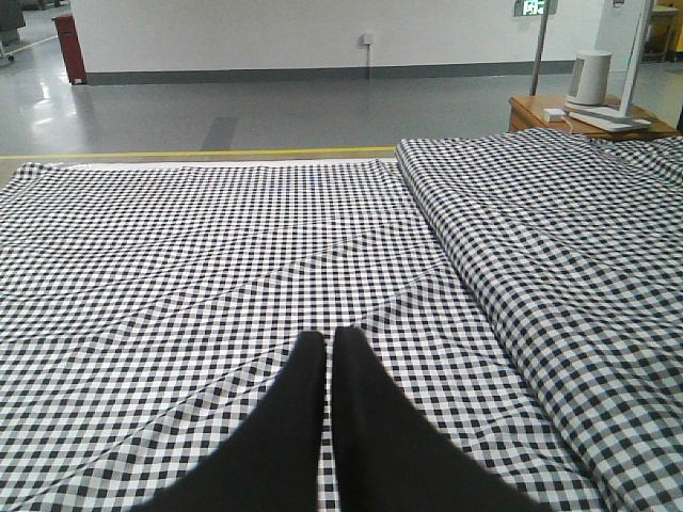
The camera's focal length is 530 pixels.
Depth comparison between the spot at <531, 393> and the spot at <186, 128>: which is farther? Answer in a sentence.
My answer is the spot at <186, 128>.

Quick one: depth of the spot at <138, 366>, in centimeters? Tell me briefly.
Around 75.8 cm.

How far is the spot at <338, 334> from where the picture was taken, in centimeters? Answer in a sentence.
It's 11.1 cm away.

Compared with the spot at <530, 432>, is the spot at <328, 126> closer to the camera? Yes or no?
no

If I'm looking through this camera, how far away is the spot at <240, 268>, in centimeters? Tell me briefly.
About 98.9 cm from the camera.

